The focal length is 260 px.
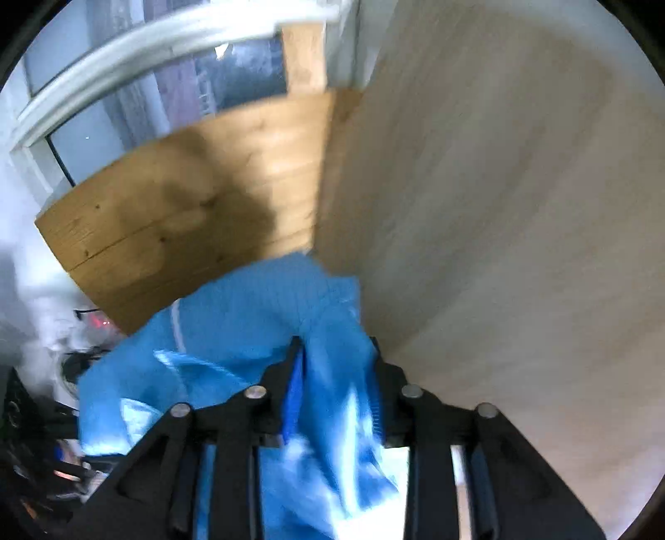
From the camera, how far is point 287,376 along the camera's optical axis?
0.275ft

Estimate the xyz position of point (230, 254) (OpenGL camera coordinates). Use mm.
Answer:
(-136, 31, -320)

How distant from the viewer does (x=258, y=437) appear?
0.06 m

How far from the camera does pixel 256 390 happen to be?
0.07m

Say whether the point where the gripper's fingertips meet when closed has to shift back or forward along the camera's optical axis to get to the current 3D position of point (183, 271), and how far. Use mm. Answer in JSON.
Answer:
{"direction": "forward", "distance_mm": 174}

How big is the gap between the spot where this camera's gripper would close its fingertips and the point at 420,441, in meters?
0.08

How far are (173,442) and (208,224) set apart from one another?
26.8 cm

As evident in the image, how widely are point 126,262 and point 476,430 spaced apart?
0.37m

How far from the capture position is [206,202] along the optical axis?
0.818 feet

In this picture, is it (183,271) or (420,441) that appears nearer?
(420,441)

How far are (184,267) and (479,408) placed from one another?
343 mm

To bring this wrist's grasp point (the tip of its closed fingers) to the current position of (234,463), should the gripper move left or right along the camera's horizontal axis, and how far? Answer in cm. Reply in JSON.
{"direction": "left", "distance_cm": 2.4}

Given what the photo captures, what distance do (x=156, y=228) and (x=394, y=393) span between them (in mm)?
293

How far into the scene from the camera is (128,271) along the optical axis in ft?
0.85

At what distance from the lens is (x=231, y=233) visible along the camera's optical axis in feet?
0.97

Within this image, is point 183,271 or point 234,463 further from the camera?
point 183,271

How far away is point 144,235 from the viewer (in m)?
0.24

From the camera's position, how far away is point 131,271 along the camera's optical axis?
26.1 centimetres

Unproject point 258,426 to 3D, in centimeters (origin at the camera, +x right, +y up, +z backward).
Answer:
(-2.1, -4.3, -6.2)

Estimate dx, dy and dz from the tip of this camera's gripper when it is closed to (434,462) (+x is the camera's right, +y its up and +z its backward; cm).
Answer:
(2.2, -0.6, 8.5)

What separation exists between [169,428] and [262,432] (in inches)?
1.08

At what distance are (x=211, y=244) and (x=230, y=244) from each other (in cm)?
2.6

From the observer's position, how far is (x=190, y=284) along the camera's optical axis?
322 mm

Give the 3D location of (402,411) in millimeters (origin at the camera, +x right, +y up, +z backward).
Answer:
(21, -41, -68)
